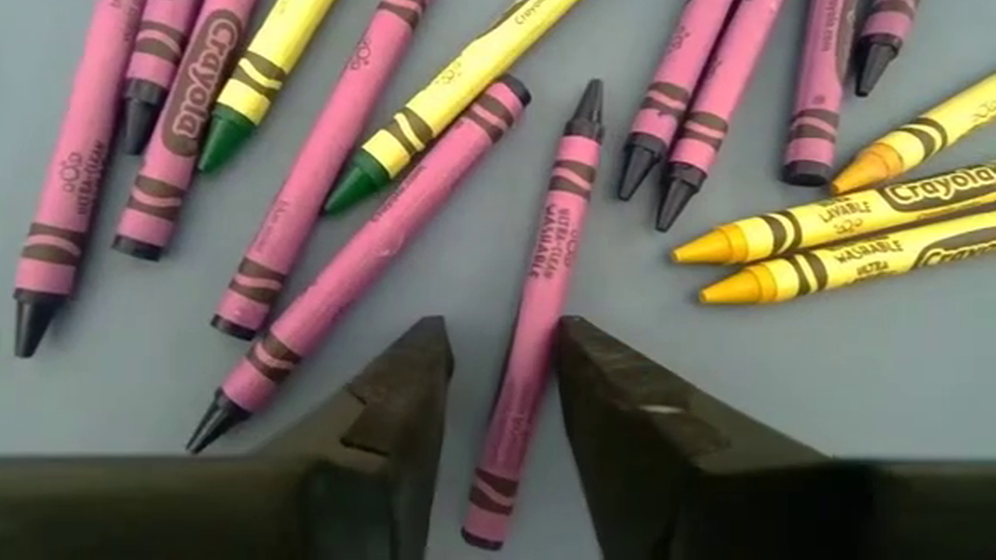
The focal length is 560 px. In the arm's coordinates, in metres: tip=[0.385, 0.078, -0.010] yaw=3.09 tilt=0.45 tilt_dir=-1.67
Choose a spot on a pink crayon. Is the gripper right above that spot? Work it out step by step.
Pink crayon: at (51, 254)
Going straight down, the gripper lands at: (500, 345)
Offset right in the picture ~ -0.082 m
Offset up in the picture ~ 0.017 m
Picture right, in the arm's axes = (cos(yaw), sin(yaw)) = (cos(3.09), sin(3.09)) = (-0.999, 0.052)
Picture up, in the arm's axes = (-sin(yaw), cos(yaw)) = (-0.052, -0.999)
Move = offset right * picture right + offset up * picture up = -0.082 * (-0.999, 0.052) + 0.017 * (-0.052, -0.999) = (0.081, -0.021) m
New position = tip + move = (0.385, 0.078) + (0.081, -0.021) = (0.466, 0.057) m
Length of the move = sqrt(0.081**2 + (-0.021)**2) = 0.084 m
Lined up (within 0.02 m)? 0.084 >= 0.02, so no
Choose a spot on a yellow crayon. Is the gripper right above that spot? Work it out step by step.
Yellow crayon: at (785, 230)
Going straight down, the gripper lands at: (500, 345)
Offset right in the picture ~ 0.057 m
Offset up in the picture ~ 0.023 m
Picture right, in the arm's axes = (cos(yaw), sin(yaw)) = (cos(3.09), sin(3.09)) = (-0.999, 0.052)
Picture up, in the arm's axes = (-sin(yaw), cos(yaw)) = (-0.052, -0.999)
Move = offset right * picture right + offset up * picture up = 0.057 * (-0.999, 0.052) + 0.023 * (-0.052, -0.999) = (-0.058, -0.020) m
New position = tip + move = (0.385, 0.078) + (-0.058, -0.020) = (0.327, 0.058) m
Length of the move = sqrt((-0.058)**2 + (-0.020)**2) = 0.061 m
Lined up (within 0.02 m)? 0.061 >= 0.02, so no
